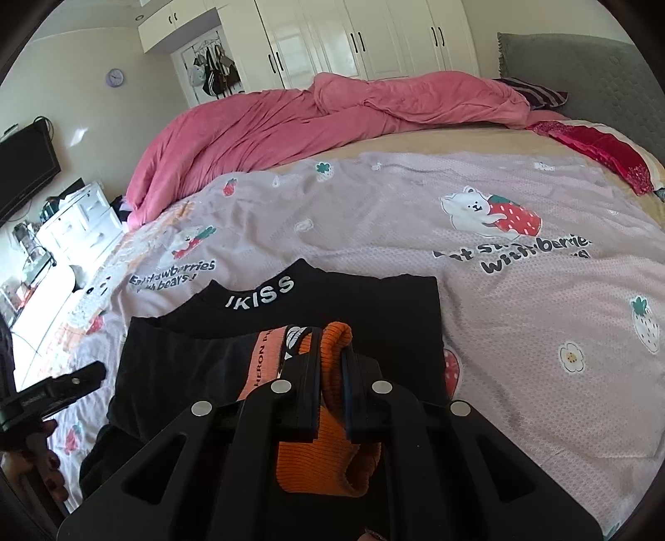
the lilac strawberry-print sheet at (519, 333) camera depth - 18.2 cm
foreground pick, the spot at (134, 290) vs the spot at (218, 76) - The spot at (134, 290)
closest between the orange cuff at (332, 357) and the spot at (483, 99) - The orange cuff at (332, 357)
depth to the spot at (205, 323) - 28.6 cm
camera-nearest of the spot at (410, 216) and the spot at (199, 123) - The spot at (410, 216)
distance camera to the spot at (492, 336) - 19.1 cm
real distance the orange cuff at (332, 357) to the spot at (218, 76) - 342.5 cm
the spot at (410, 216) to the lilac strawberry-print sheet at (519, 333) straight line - 23.8 cm
